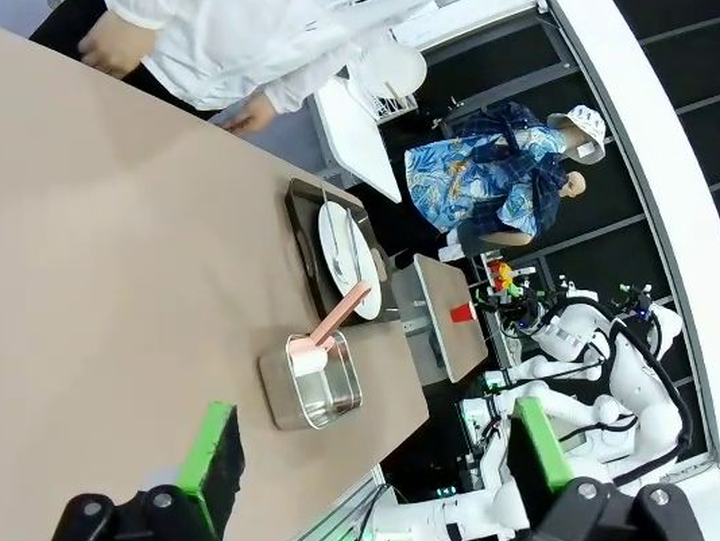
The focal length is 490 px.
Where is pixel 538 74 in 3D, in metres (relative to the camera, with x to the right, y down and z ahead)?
(1.709, -1.884, 4.246)

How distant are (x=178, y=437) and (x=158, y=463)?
0.04m

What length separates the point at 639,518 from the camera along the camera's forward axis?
3.43 inches

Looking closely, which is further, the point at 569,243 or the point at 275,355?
the point at 569,243

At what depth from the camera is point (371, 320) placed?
99.8cm

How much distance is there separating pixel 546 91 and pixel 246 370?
4537 mm

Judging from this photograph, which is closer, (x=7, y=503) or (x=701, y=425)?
(x=7, y=503)

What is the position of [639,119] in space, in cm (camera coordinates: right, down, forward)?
(244.2, -133.0, 367.1)

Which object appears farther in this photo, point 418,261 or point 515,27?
point 515,27

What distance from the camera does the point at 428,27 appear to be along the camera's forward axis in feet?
14.62

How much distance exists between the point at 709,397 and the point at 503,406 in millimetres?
2849

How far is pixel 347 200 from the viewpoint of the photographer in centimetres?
112.7

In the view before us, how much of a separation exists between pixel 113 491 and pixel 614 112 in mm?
4525

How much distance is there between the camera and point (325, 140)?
1.31 meters

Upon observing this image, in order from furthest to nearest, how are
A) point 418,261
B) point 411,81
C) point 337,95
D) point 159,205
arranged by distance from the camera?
point 418,261
point 411,81
point 337,95
point 159,205

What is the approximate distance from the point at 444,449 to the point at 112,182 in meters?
1.84

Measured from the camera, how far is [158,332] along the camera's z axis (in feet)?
1.56

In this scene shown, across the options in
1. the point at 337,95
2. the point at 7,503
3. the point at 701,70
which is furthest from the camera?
the point at 701,70

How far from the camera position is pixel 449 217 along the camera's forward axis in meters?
2.03

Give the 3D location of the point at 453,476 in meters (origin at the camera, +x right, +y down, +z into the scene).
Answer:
(0.435, 0.961, 2.121)

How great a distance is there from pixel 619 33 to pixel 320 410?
4.58 metres

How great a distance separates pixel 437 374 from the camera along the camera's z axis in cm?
208.1

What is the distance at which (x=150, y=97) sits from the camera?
583 millimetres
